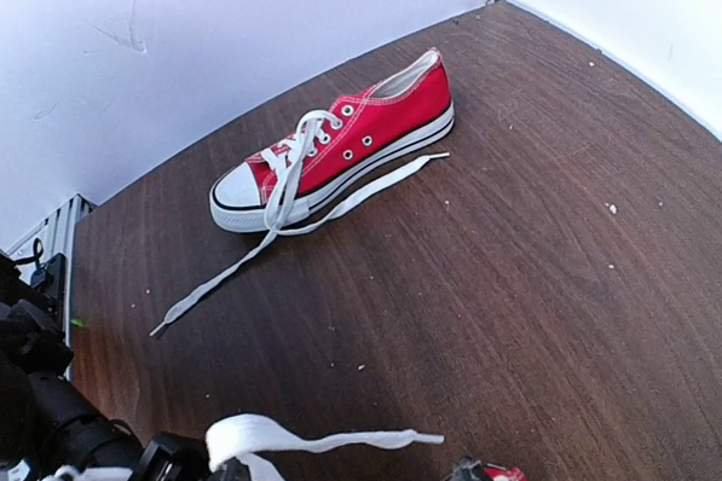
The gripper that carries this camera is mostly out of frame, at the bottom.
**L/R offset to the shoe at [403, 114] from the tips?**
Roughly 5.1 cm right.

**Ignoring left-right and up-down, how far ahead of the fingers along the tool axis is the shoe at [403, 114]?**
Close to 29.6 cm.

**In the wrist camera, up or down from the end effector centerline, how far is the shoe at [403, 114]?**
You need 6.7 cm up.

